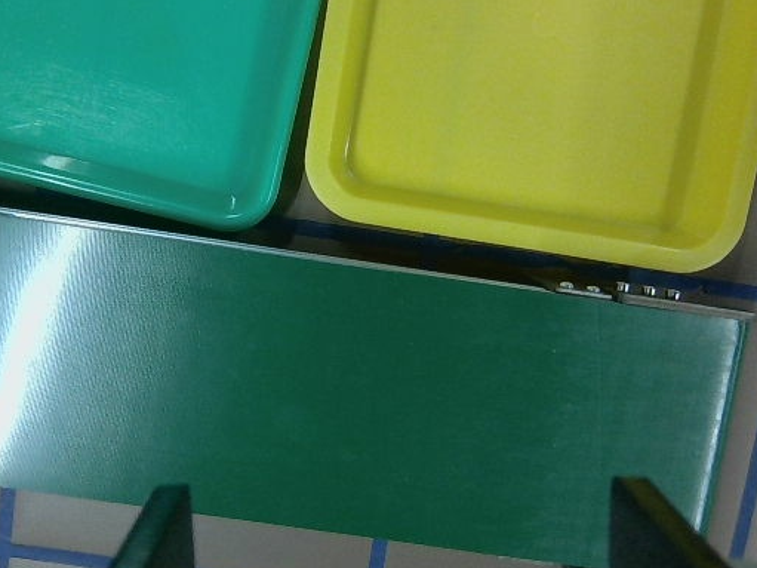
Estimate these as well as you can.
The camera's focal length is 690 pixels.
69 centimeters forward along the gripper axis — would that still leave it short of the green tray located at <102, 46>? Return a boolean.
false
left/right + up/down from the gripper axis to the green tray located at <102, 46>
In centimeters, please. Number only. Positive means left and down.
(16.1, -15.1)
